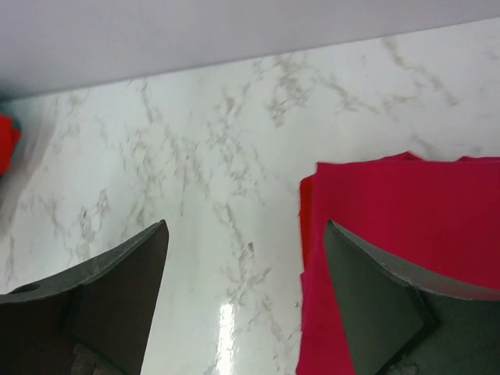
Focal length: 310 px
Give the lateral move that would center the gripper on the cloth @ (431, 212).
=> right 0.171 m
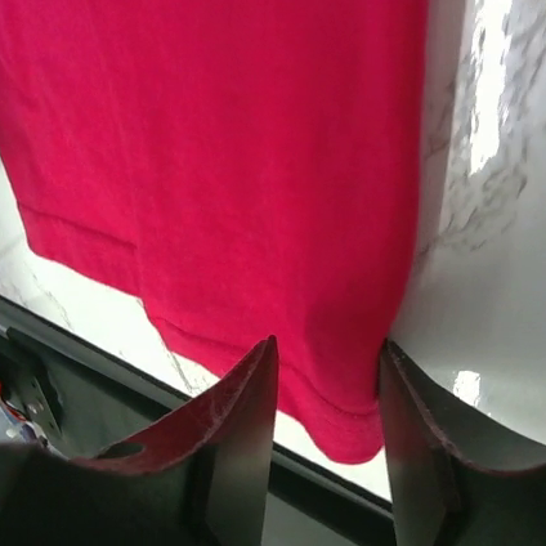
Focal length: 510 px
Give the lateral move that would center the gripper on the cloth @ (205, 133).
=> left 0.036 m
